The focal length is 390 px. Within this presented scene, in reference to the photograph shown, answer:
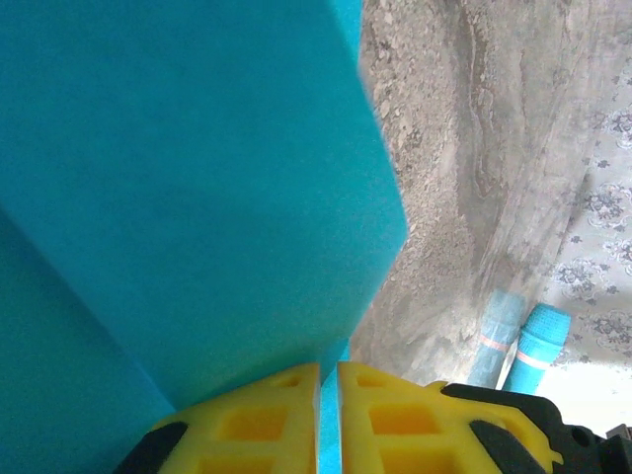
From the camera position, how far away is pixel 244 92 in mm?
55

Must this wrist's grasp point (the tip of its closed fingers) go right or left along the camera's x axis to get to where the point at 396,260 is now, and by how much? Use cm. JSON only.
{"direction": "right", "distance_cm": 2.3}

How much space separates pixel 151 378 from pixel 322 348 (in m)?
0.04

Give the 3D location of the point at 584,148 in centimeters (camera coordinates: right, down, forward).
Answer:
(28.3, -9.6, 41.3)

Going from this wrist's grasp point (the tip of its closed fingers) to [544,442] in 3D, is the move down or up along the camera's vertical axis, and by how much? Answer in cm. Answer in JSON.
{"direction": "down", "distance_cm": 3.1}

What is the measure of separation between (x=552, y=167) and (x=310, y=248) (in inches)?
11.39

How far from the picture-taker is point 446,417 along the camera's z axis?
0.208 feet

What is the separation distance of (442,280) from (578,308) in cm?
53.7

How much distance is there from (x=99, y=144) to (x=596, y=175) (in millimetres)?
675

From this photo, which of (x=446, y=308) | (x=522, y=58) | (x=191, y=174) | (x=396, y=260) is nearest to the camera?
(x=191, y=174)

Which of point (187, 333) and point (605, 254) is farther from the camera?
point (605, 254)

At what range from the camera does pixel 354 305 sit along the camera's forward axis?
0.10m

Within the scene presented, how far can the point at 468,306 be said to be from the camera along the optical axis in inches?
8.63

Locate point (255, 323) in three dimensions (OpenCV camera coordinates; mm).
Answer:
(-12, 16, 72)

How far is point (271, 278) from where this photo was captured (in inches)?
2.80

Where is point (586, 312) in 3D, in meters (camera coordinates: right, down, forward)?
(0.396, 0.112, 0.573)

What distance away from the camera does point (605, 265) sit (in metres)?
0.56

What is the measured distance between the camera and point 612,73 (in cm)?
41.1

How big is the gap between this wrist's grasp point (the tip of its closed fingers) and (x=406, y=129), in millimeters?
68

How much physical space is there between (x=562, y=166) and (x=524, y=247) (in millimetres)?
87

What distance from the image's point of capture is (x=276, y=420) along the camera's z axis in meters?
0.07

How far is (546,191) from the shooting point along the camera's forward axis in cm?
30.8

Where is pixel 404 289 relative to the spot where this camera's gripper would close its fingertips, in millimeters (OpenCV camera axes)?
(28, -16, 45)

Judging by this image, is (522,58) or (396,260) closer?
(396,260)

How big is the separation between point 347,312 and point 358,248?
17 mm

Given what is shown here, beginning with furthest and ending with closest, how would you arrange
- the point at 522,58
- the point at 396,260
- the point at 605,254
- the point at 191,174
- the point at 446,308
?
1. the point at 605,254
2. the point at 446,308
3. the point at 522,58
4. the point at 396,260
5. the point at 191,174
